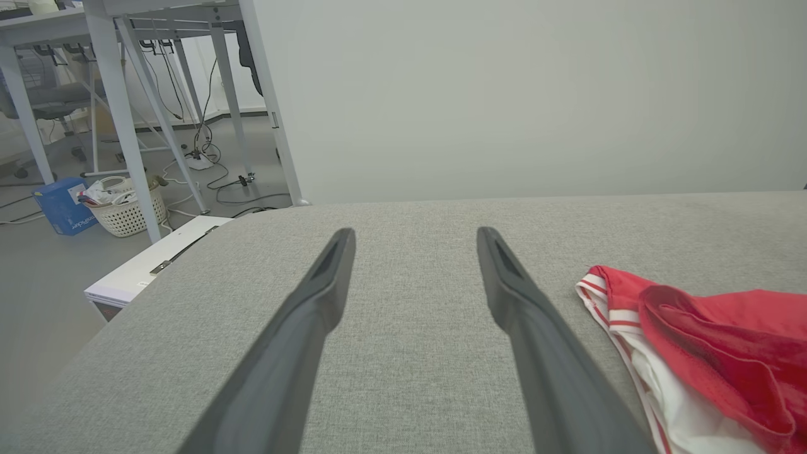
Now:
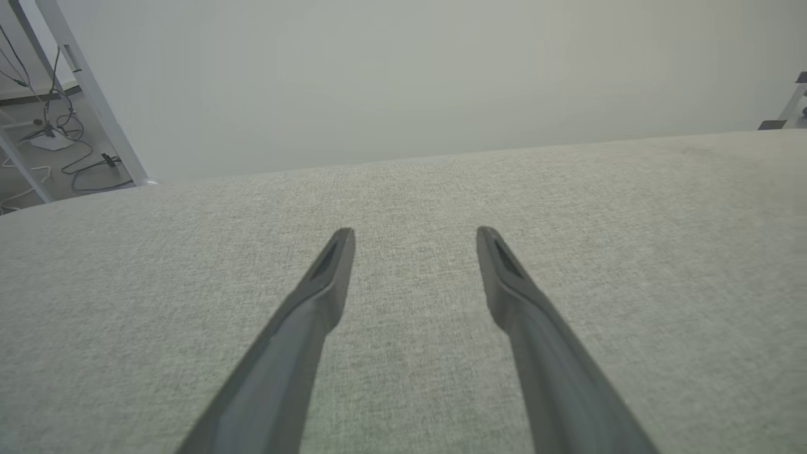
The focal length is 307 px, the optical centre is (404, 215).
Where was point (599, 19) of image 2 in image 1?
[640, 102]
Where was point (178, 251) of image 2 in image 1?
[379, 239]
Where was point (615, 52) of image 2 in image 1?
[656, 124]
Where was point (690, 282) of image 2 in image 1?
[642, 273]
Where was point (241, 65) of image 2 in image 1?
[378, 130]
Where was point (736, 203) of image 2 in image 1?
[699, 239]
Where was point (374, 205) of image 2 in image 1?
[475, 225]
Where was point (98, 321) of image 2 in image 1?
[356, 263]
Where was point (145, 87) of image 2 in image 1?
[315, 141]
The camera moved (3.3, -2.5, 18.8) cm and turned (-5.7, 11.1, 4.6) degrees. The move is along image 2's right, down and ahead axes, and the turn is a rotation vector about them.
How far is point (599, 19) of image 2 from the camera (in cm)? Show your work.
In image 1: (640, 102)
Lens distortion: small
Without the rotation = (640, 102) rotated by (5.7, -11.1, -4.6) degrees = (554, 66)
Disparity in y = 66 - 19 = 47 px
Pixels from centre = 66 - 215 = -149 px
Depth = (focal length * move down - pixels from centre * move ahead) / disparity = (307 * (-2.5) - (-149) * 18.8) / 47 = (-767.5 - (-2801.2)) / 47 = 2033.7 / 47 = 43.3 cm
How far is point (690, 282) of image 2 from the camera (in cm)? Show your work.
In image 1: (642, 273)
Lens distortion: too large to triangulate
Depth ~ 14.5 cm
